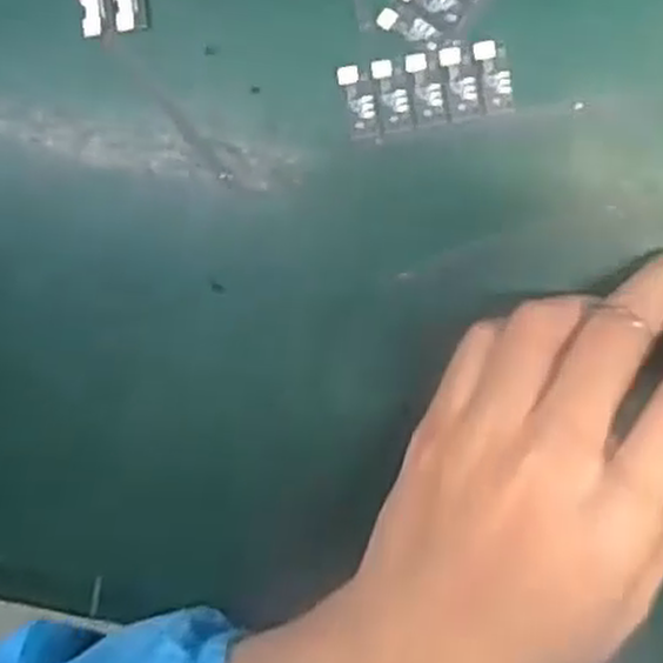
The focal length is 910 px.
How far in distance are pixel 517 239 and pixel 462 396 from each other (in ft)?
0.215

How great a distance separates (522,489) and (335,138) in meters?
0.139

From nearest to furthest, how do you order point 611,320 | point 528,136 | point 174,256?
point 611,320
point 528,136
point 174,256

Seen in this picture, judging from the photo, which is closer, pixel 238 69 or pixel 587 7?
pixel 587 7

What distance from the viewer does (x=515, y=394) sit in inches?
10.62

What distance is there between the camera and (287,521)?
13.22 inches

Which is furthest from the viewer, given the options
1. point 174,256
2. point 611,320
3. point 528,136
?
point 174,256

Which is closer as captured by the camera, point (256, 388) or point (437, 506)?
point (437, 506)

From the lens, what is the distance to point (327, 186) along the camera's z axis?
1.060ft

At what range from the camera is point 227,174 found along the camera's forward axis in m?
0.330

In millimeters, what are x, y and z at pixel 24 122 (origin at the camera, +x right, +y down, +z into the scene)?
(-110, -77, 342)

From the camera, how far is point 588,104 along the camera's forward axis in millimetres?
299

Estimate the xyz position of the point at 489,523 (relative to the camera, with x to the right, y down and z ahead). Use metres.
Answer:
(0.045, 0.053, 0.259)

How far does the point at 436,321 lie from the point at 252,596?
0.116m

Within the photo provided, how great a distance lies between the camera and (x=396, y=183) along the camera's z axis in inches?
12.49

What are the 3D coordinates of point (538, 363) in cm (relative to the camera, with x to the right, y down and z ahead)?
(6.2, 1.0, 27.0)

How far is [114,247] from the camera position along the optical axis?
0.345 meters

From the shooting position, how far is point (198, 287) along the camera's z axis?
1.111 ft

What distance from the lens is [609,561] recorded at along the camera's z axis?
0.816 feet

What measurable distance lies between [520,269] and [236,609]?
155 mm

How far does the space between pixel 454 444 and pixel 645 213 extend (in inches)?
4.11

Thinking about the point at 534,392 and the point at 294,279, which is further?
the point at 294,279

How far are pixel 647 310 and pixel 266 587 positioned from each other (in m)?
0.167
